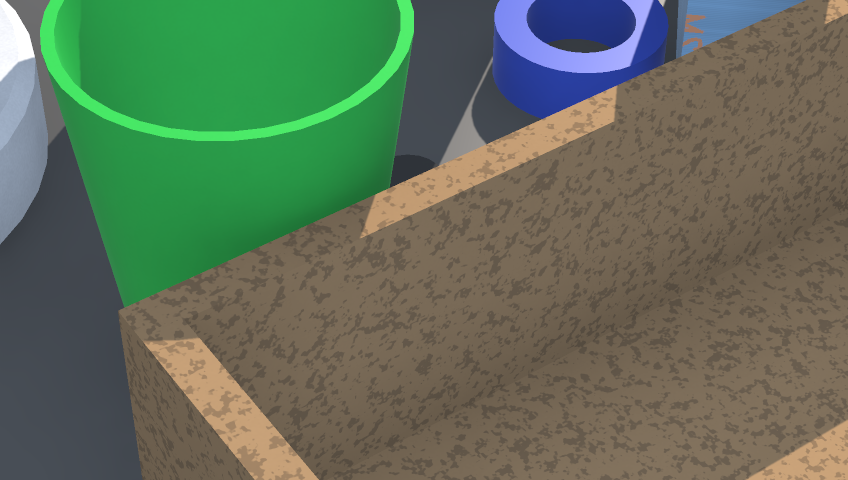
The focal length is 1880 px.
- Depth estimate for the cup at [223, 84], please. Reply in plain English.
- The cup at [223, 84] is at a depth of 463 millimetres.
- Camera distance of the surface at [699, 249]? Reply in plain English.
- The surface at [699, 249] appears at a camera distance of 481 millimetres.
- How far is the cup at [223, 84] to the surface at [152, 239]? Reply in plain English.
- The segment joining the cup at [223, 84] and the surface at [152, 239] has a length of 65 millimetres.
